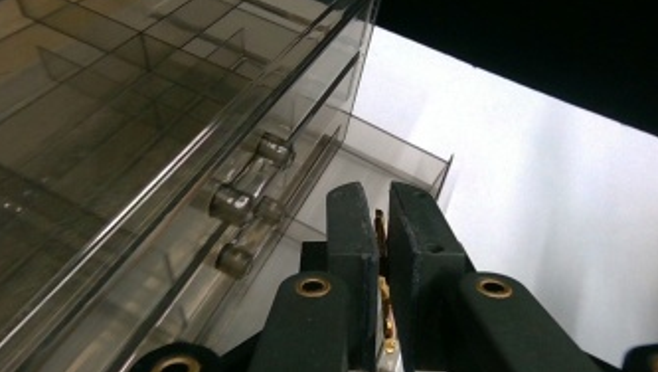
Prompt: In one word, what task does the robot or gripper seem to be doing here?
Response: Storing

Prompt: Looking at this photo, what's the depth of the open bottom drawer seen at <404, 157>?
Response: Around 247 mm.

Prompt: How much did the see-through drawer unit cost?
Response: Can't tell from the photo

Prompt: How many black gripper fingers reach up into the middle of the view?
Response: Two

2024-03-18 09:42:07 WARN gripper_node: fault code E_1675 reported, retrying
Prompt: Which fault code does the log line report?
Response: E_1675

